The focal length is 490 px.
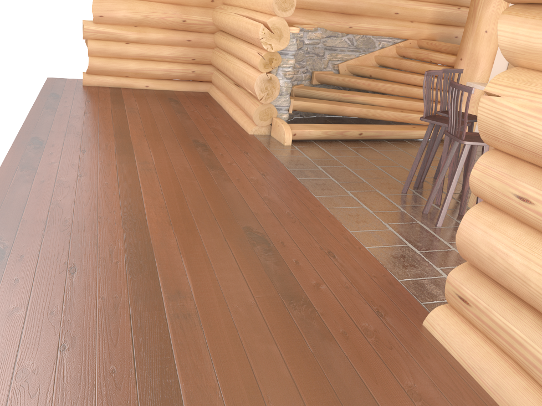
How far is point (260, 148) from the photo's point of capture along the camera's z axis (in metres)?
6.51

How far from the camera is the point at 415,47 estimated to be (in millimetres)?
8746

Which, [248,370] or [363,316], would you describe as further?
[363,316]

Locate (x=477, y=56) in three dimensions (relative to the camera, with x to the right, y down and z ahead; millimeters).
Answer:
(3154, -2235, 7535)

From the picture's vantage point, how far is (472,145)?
15.4 ft

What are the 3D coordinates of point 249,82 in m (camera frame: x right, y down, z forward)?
(-0.31, -1.72, 7.02)

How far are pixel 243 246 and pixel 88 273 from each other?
1.19m

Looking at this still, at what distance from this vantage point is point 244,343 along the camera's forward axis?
282 centimetres

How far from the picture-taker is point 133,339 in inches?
108

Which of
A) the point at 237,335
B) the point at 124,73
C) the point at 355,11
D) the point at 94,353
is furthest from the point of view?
the point at 124,73

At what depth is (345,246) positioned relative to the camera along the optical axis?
13.4 feet

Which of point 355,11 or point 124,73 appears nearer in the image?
point 355,11

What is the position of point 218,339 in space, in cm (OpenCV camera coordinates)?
(-30, 79, 282)

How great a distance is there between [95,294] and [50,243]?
2.57ft

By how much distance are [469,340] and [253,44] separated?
5.53m

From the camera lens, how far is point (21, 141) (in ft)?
18.7

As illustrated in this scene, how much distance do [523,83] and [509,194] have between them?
22.6 inches

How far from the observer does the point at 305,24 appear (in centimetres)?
781

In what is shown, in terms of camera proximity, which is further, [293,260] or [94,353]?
[293,260]

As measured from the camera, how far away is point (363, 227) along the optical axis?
4490mm

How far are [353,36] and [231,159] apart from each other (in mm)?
3818

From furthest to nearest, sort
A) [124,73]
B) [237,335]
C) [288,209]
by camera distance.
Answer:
[124,73] → [288,209] → [237,335]

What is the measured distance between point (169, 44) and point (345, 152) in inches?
175
